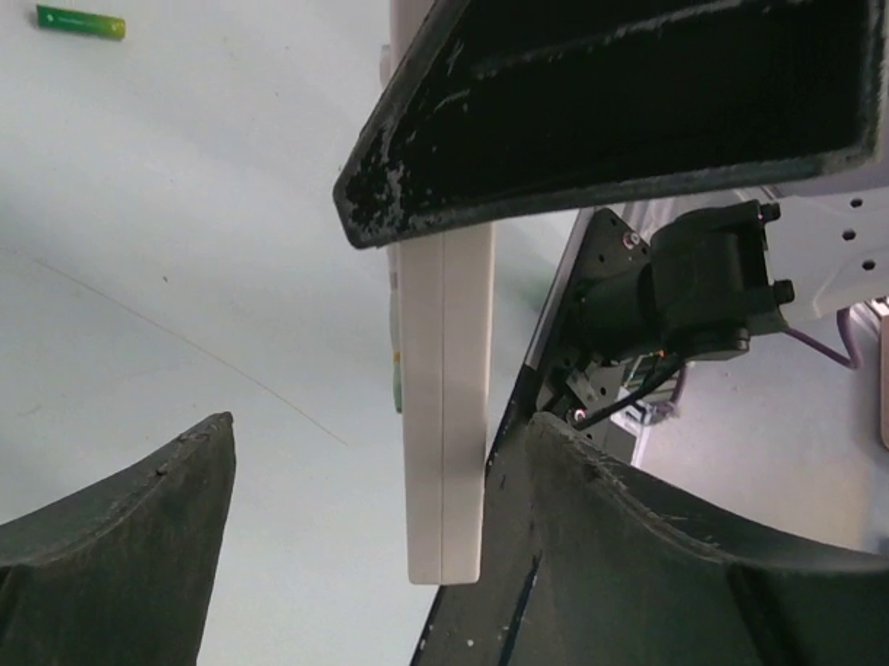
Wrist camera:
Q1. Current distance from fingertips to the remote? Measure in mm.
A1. 20

